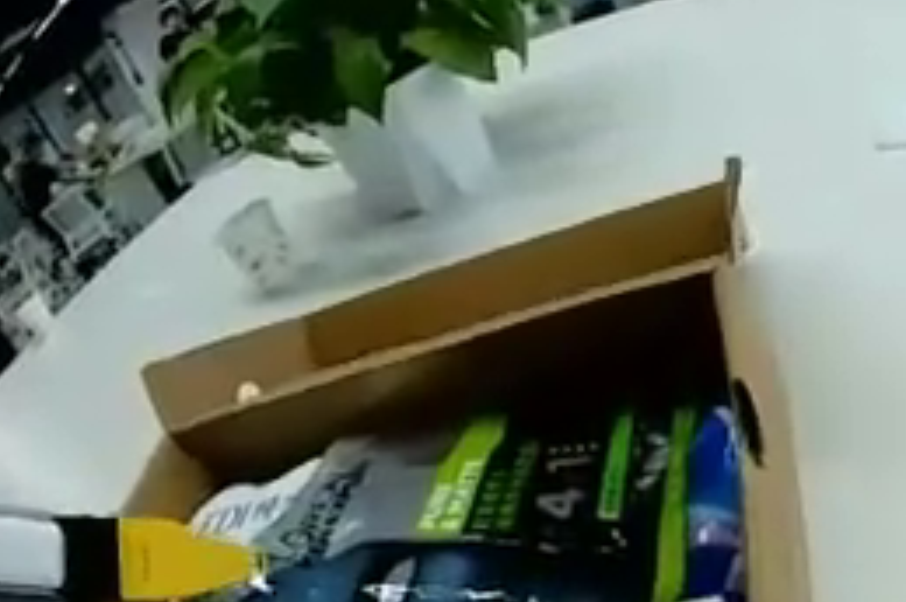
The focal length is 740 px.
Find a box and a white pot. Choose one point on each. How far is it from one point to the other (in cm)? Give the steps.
Box: pixel (624, 292), depth: about 26.4 cm
White pot: pixel (407, 162), depth: about 66.3 cm
Gap across the image: about 21.5 cm
Depth gap = 66.3 - 26.4 = 39.9 cm
Distance = sqrt(gap across the image^2 + depth gap^2) = sqrt(21.5^2 + 39.9^2) = 45.3 cm
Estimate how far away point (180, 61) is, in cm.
56.9
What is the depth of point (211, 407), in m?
0.381
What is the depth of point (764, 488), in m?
0.187
